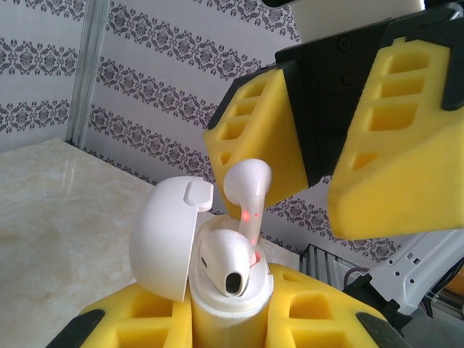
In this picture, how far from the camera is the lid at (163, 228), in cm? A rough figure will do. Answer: The lid at (163, 228) lies at roughly 6 centimeters from the camera.
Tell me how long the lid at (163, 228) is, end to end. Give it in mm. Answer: Lengthwise, the lid at (163, 228) comes in at around 31 millimeters.
